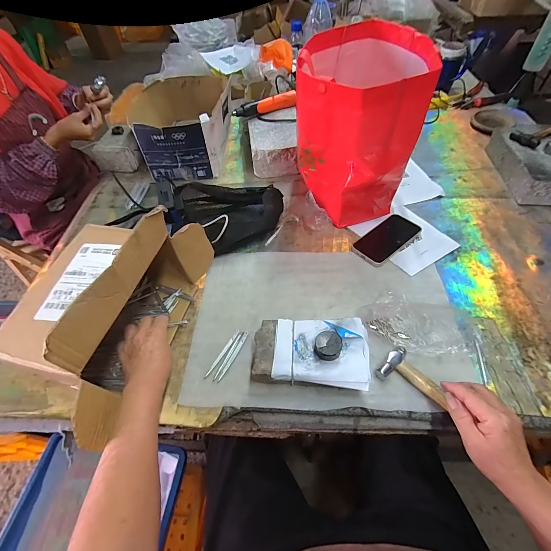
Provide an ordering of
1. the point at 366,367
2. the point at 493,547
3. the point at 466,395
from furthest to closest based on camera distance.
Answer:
the point at 493,547
the point at 366,367
the point at 466,395

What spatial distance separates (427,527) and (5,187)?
1062mm

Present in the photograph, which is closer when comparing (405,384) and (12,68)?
(405,384)

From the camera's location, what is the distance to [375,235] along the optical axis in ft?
1.99

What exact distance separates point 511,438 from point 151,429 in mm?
388

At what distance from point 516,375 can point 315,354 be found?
29.6cm

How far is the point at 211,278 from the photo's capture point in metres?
0.57

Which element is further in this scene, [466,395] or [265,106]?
[265,106]

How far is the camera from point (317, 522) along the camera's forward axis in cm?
44.4

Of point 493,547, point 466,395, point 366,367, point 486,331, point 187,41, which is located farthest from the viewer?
point 187,41

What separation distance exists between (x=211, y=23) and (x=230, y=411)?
124.5 cm

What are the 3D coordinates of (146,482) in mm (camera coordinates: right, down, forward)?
(-128, 205, 292)

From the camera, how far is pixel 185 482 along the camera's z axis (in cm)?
61.0

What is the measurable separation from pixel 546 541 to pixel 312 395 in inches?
10.40

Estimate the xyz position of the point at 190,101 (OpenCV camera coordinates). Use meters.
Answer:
(-0.242, -0.497, 0.841)

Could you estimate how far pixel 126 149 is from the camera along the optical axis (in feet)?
2.47

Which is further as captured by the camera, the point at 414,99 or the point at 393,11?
the point at 393,11

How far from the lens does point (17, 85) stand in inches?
29.28

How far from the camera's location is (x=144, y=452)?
312 mm

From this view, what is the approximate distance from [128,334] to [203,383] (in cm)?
13.2

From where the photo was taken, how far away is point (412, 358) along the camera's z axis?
46.3 cm

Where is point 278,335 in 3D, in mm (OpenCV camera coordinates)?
(4, 92, 452)

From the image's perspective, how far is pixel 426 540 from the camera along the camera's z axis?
39.2 centimetres
